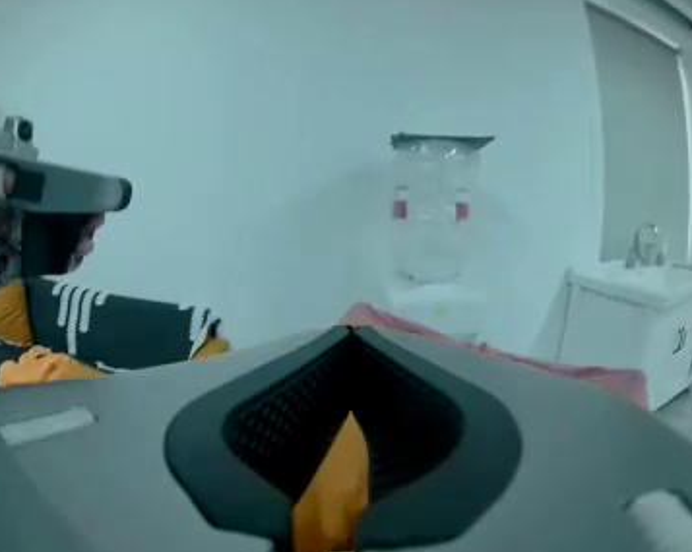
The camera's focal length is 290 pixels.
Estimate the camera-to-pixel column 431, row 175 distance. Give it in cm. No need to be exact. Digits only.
79
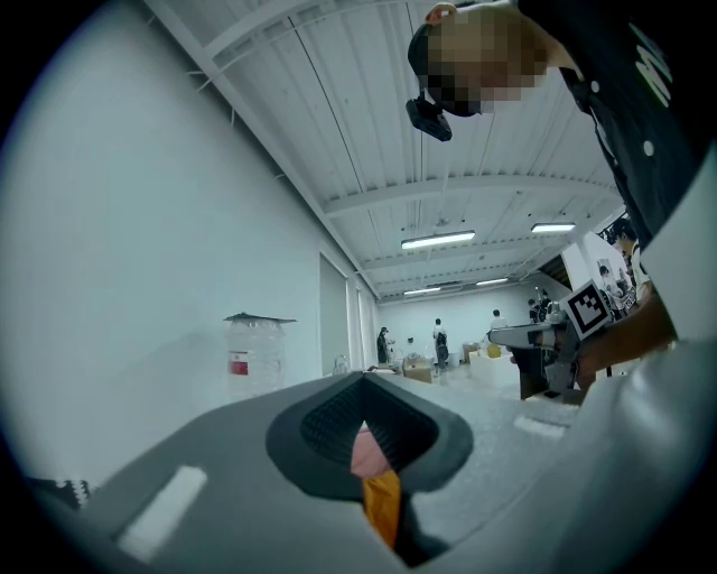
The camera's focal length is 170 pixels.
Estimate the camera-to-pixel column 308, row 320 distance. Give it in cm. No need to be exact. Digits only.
159
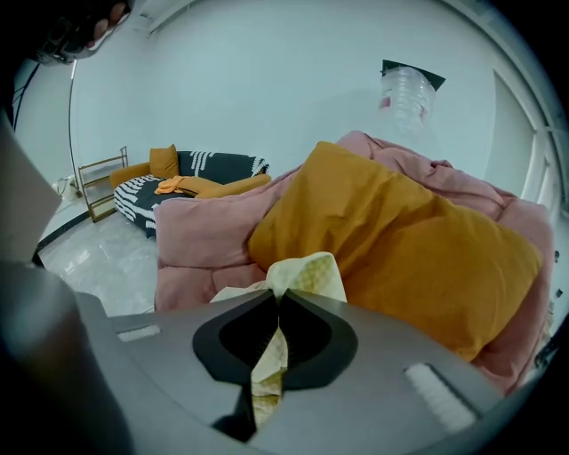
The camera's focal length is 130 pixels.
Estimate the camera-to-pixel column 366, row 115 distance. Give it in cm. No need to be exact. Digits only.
61
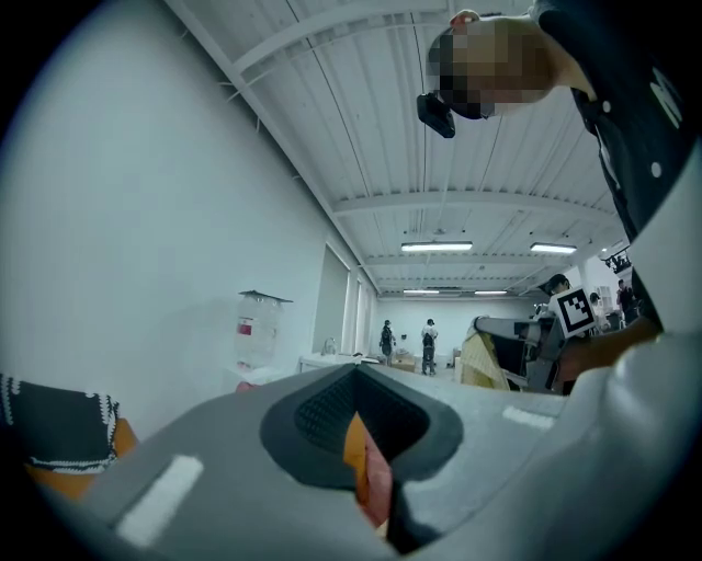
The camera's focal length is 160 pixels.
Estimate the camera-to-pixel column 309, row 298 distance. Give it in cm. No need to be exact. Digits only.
191
